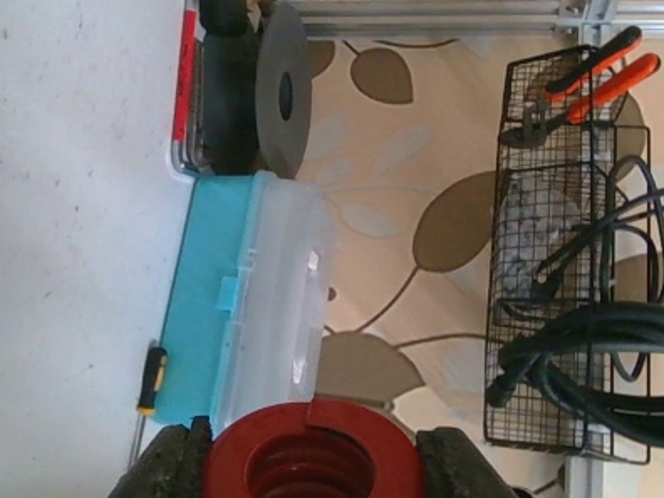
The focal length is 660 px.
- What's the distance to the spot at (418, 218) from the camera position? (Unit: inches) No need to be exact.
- 31 inches
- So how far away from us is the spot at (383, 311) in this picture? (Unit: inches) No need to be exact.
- 30 inches
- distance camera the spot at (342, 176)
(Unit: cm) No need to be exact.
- 82 centimetres
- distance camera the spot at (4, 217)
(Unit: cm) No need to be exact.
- 41 centimetres
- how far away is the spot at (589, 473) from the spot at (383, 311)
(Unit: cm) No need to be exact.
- 27 centimetres
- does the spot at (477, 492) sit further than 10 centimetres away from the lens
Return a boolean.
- False
